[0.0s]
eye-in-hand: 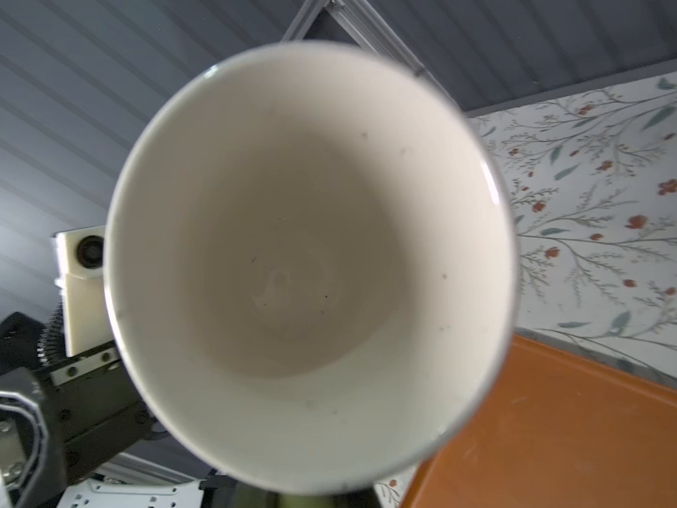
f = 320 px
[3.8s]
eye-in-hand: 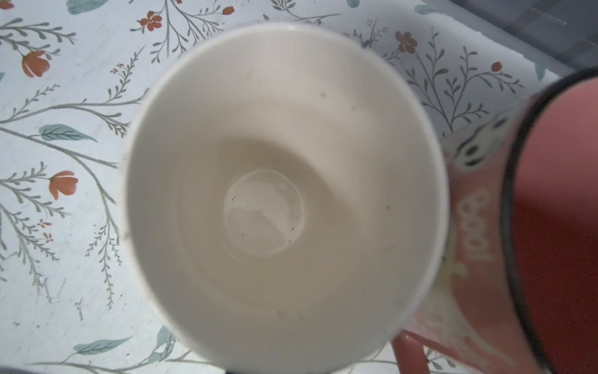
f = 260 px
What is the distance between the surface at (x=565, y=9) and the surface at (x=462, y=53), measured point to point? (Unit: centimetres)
9.6 centimetres.
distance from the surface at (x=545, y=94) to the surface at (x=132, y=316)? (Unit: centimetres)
18.9 centimetres.
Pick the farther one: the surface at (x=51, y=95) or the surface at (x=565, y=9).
The surface at (x=565, y=9).
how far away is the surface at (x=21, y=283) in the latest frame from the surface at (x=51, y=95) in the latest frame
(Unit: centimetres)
10.4 centimetres.
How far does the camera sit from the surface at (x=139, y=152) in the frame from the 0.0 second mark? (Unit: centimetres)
5.8 centimetres.
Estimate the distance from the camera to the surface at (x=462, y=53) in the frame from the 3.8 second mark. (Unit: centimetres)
22.0 centimetres.
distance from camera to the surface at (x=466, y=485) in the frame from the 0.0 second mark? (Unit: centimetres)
33.2 centimetres.
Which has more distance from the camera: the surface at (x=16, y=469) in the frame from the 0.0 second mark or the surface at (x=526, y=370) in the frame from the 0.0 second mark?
The surface at (x=526, y=370) in the frame from the 0.0 second mark.
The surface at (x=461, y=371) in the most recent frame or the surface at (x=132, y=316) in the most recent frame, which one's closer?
The surface at (x=132, y=316) in the most recent frame.
